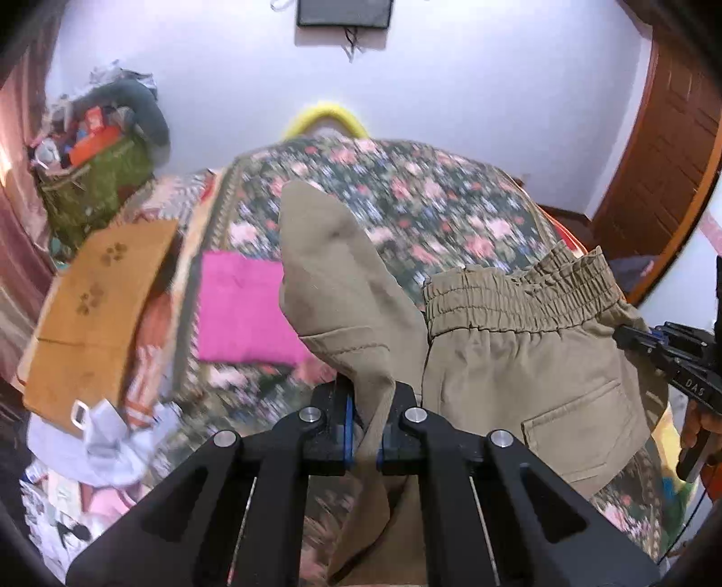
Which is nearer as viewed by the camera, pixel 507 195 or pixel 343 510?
pixel 343 510

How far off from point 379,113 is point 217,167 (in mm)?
905

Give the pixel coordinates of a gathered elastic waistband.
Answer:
(516,305)

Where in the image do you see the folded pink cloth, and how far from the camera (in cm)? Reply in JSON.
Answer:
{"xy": [244, 307], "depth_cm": 36.5}

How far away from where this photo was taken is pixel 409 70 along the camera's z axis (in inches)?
39.70

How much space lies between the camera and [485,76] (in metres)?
1.018

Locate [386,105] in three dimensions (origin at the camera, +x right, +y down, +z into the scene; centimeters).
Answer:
(11.9, -92.2, 115.3)

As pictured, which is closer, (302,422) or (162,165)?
(302,422)

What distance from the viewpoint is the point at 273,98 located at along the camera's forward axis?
1.047 m

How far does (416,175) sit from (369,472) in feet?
1.990

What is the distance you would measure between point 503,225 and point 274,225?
45.8 centimetres

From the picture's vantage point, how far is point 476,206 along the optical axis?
54.7cm

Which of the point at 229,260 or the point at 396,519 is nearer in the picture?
the point at 396,519

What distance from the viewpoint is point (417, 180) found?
58.3 centimetres

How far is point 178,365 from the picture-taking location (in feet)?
0.977

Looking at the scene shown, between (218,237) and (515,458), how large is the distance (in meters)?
0.515

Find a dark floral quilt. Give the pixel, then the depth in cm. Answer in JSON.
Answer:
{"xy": [406, 194], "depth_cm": 58.5}

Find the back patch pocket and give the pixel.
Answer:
[582, 429]

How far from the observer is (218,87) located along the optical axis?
3.052 feet

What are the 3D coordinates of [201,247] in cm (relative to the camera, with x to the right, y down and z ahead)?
(-29.1, -7.8, 43.6)

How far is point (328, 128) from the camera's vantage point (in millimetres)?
1204
